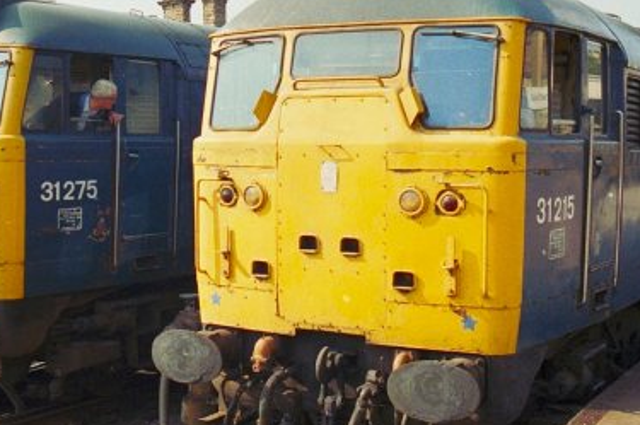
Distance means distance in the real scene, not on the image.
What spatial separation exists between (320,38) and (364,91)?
530 millimetres

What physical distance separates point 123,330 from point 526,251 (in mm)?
4598

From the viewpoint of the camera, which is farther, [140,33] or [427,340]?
[140,33]

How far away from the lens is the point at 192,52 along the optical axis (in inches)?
408

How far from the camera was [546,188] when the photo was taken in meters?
6.39

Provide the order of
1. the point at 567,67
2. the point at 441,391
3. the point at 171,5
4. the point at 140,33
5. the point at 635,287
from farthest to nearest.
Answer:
the point at 171,5
the point at 140,33
the point at 635,287
the point at 567,67
the point at 441,391

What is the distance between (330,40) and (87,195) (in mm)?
3203

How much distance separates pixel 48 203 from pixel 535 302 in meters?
4.19

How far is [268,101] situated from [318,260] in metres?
1.09

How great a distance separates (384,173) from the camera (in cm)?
622

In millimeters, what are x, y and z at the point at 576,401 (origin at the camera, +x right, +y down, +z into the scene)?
(1826, 1354, 7622)

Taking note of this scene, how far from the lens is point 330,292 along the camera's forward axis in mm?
6457

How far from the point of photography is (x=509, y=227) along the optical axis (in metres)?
5.99

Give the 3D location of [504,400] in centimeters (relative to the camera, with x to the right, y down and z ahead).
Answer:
(108, 110, 623)

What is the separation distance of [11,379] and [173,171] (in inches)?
97.1

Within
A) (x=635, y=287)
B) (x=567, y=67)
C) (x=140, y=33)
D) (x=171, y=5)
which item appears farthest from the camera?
(x=171, y=5)

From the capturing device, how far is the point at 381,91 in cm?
638

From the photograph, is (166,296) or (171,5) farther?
(171,5)

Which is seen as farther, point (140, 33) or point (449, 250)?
point (140, 33)

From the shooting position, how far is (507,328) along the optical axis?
6.05 m

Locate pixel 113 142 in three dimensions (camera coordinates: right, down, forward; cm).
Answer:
(-182, -62, 917)

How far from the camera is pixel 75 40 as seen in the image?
883 cm

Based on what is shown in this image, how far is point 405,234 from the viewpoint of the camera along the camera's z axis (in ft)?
20.3
